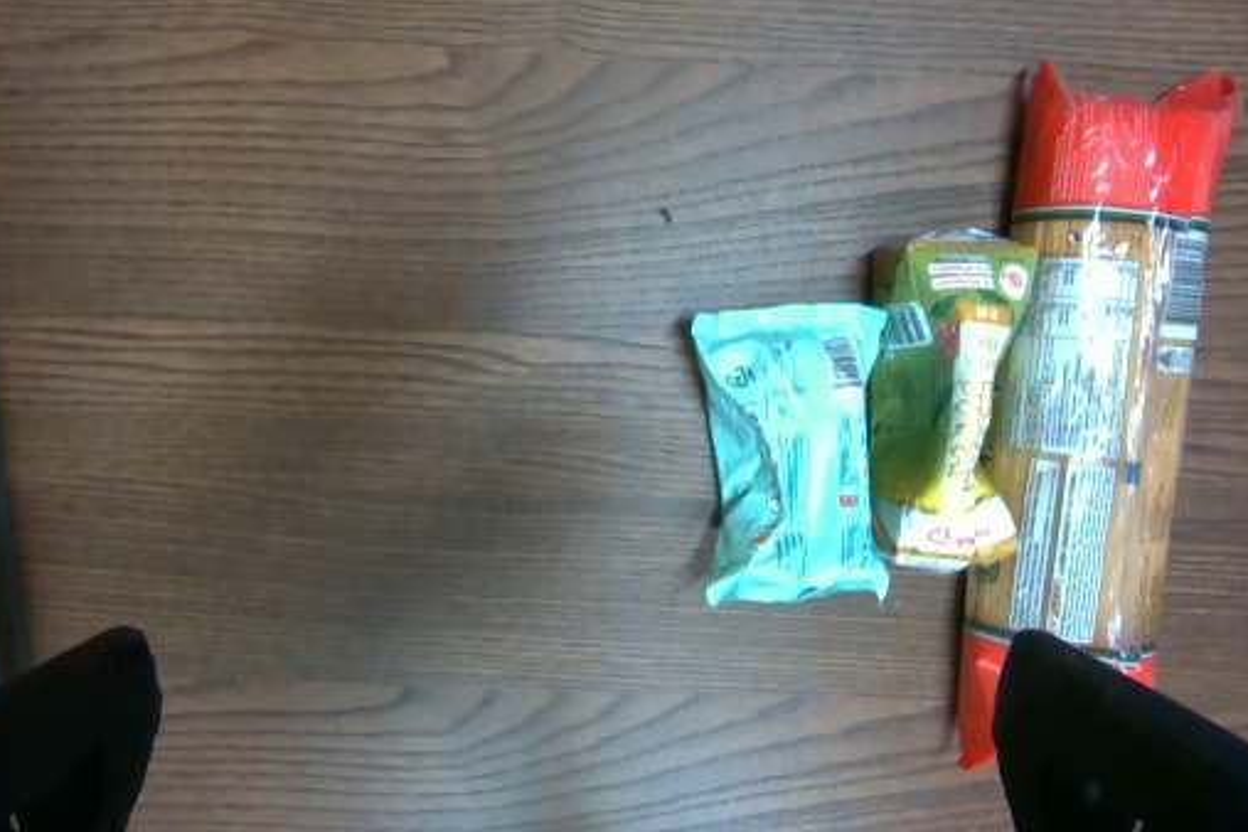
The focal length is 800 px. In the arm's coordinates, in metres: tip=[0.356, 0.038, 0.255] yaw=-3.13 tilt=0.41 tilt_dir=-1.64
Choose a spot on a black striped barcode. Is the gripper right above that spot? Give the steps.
Black striped barcode: at (1182, 318)
Going straight down, the gripper lands at: (542, 436)
Error right in the picture: about 0.264 m
Error up in the picture: about 0.054 m
Picture right, in the arm's axes = (cos(yaw), sin(yaw)) = (cos(-3.13), sin(-3.13)) = (-1.000, -0.012)
Picture up, in the arm's axes = (-sin(yaw), cos(yaw)) = (0.012, -1.000)
Move = error right * picture right + error up * picture up = 0.264 * (-1.000, -0.012) + 0.054 * (0.012, -1.000) = (-0.263, -0.057) m
New position = tip + move = (0.356, 0.038) + (-0.263, -0.057) = (0.093, -0.019) m
Length of the move = sqrt((-0.263)^2 + (-0.057)^2) = 0.269 m
Lined up (within 0.02 m)? 0.269 >= 0.02, so no
